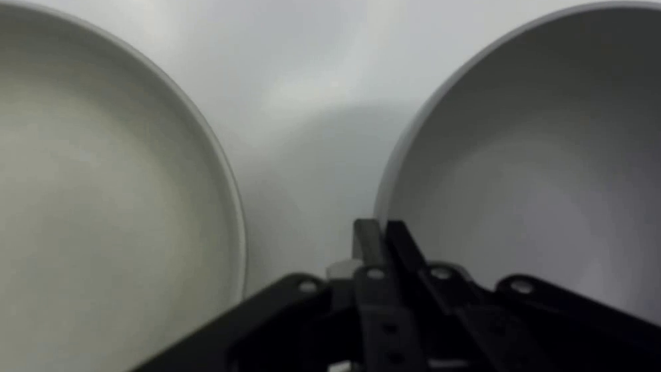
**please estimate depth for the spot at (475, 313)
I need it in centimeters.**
Maybe 10.4 cm.

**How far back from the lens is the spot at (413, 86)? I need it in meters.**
0.302 m from the camera.

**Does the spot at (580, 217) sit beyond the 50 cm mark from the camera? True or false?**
False.

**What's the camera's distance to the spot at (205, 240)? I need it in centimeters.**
Looks like 24.4 cm.

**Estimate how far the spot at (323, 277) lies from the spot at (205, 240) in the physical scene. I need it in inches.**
Roughly 3.2 in in a straight line.

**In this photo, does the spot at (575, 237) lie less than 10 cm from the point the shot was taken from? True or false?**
False.

